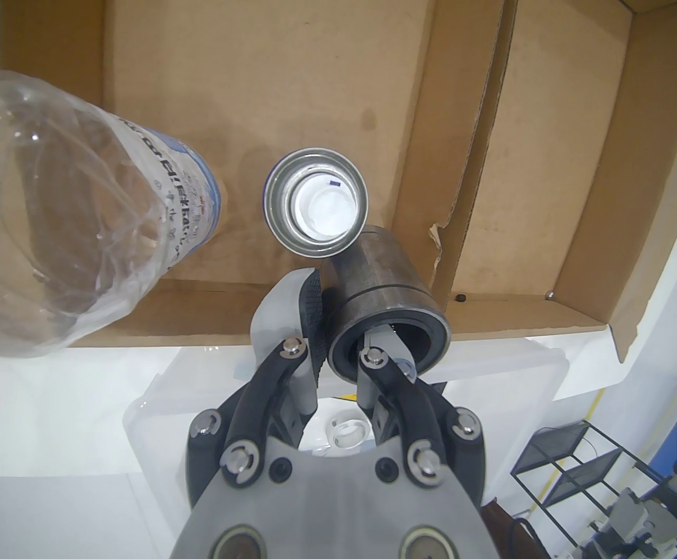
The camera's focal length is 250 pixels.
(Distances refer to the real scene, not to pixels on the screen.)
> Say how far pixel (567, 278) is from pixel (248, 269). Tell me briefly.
~14 inches
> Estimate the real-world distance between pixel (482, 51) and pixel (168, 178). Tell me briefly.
My estimate is 7 inches.
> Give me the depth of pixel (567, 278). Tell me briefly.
I'd estimate 11 inches.
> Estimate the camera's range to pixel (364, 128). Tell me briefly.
Roughly 7 inches from the viewpoint.
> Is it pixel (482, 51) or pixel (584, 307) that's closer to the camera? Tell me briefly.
That would be pixel (482, 51).
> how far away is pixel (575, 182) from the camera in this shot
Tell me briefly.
10 inches from the camera.
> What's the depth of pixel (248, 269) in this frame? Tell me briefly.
Looks like 8 inches.
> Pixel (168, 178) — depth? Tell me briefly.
I'd say 3 inches.
